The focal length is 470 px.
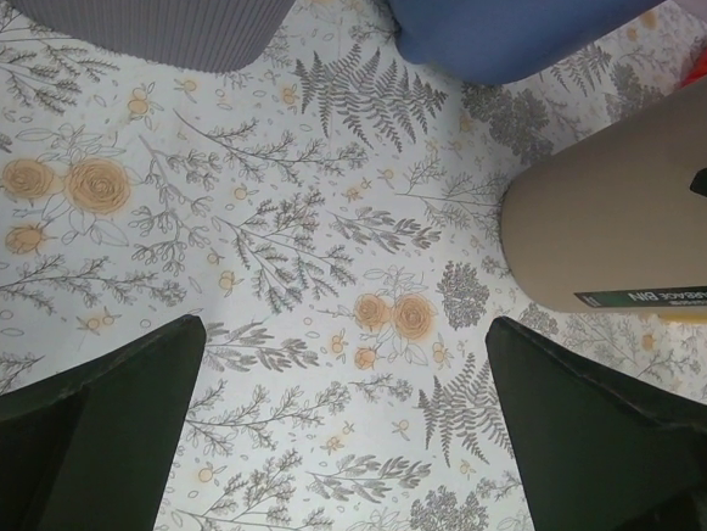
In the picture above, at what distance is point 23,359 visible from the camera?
0.29 meters

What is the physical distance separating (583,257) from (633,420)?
34.0 cm

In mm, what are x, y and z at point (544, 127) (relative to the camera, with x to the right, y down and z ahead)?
(213, -154, 522)

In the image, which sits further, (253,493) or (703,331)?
(703,331)

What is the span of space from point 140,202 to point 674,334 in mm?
604

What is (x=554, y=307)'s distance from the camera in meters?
0.46

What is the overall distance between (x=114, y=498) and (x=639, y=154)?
0.36 meters

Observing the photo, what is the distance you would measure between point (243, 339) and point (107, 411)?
0.845 feet

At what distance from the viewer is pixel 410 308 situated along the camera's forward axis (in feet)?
1.35

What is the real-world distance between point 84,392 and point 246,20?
28.7 centimetres

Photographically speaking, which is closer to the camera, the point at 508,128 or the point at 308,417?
the point at 308,417

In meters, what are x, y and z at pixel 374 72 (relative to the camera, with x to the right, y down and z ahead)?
(0.019, -0.177, 0.433)

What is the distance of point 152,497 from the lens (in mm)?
114

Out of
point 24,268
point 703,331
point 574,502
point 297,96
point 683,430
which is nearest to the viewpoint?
point 683,430

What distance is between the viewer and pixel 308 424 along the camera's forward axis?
35.8 cm

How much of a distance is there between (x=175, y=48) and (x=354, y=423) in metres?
0.31

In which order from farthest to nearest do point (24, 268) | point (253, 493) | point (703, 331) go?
1. point (703, 331)
2. point (253, 493)
3. point (24, 268)

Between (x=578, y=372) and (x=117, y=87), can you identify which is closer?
(x=578, y=372)

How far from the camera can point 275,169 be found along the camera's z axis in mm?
378

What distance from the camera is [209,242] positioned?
347 mm

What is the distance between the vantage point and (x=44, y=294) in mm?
298

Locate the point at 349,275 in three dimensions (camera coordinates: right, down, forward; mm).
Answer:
(-3, 8, 392)

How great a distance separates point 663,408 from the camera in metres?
0.08
